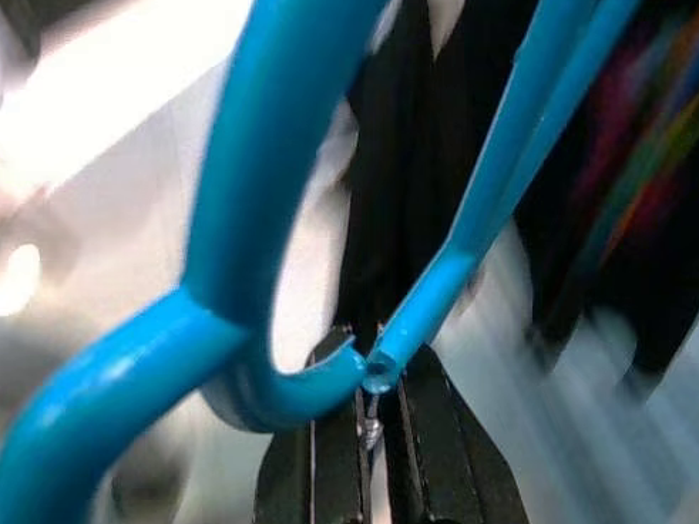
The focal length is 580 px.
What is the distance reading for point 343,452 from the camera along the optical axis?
7.4 cm

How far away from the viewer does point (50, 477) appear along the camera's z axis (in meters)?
0.054

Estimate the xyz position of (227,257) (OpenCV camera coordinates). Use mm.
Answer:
(-12, -1, 55)

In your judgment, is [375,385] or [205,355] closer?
[205,355]

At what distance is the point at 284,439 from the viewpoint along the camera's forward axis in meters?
0.076

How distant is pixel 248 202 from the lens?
2.10 inches

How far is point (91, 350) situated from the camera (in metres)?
0.054

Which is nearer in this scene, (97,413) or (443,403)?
(97,413)

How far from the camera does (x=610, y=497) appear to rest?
2.719 feet

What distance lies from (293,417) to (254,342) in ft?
0.060

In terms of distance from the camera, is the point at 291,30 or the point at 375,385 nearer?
the point at 291,30

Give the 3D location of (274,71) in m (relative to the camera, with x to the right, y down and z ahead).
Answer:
(-0.007, -0.017, 0.049)

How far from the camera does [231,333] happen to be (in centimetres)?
5.6

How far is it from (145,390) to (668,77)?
0.543 meters

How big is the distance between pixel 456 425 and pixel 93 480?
4.6 cm

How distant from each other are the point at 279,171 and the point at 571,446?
0.904 metres

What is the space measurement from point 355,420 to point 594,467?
0.881 metres

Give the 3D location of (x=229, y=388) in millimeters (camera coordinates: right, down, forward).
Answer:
(-13, 14, 61)

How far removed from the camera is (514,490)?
7.3 cm

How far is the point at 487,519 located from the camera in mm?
68
